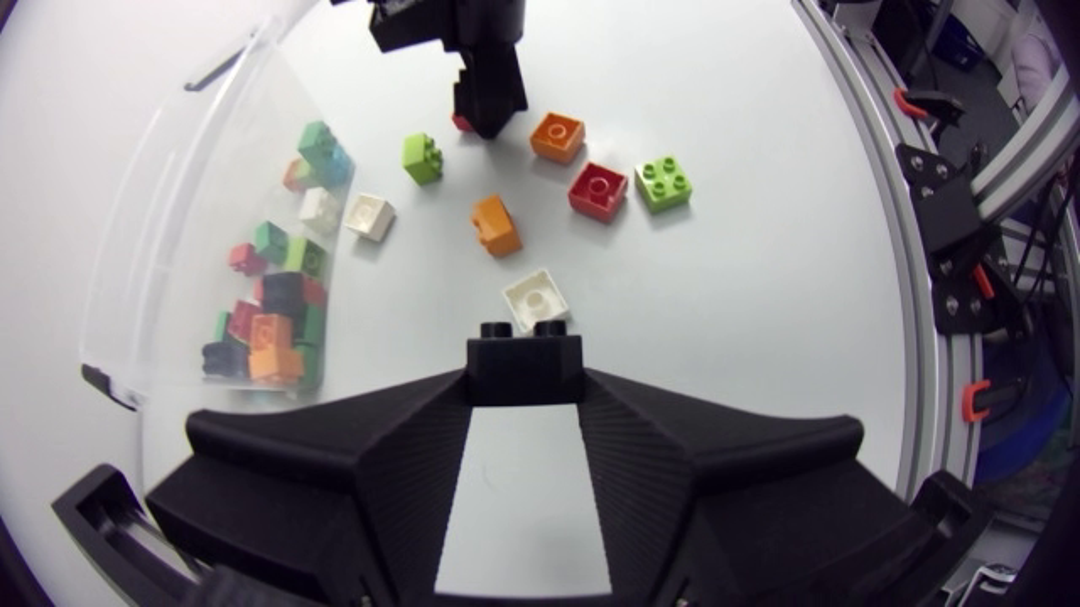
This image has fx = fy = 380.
> What's the biggest dimension of the black brick? Tell me briefly.
3.2 centimetres.
> How wide does the hand have to open to take the black brick? Tell me briefly.
About 1.9 centimetres.
